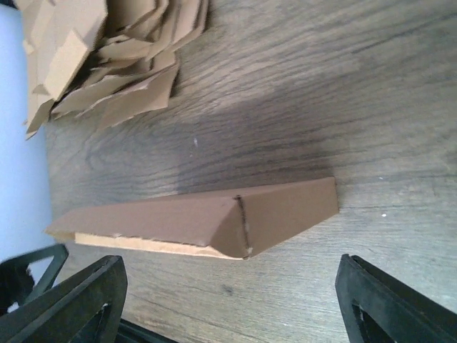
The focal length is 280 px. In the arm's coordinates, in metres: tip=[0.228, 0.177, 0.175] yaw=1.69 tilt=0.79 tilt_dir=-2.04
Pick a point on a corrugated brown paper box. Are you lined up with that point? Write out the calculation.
Corrugated brown paper box: pixel (233, 223)
Going straight down, the gripper lands at: (363, 210)
Offset right in the picture ≈ -0.021 m
Offset up in the picture ≈ 0.010 m, ignoring height (the point only appears below the landing spot because of the viewpoint)
Picture right, in the arm's axes = (cos(yaw), sin(yaw)) = (cos(1.69), sin(1.69)) = (-0.119, 0.993)
Picture up, in the arm's axes = (-sin(yaw), cos(yaw)) = (-0.993, -0.119)
Move = offset right · picture right + offset up · picture up = -0.021 · (-0.119, 0.993) + 0.010 · (-0.993, -0.119) = (-0.007, -0.022) m
Target = tip + move = (0.228, 0.177) + (-0.007, -0.022) = (0.221, 0.155) m
Distance to move = √((-0.007)² + (-0.022)²) = 0.023 m
Lined up (within 0.02 m)? 0.023 ≥ 0.02, so no
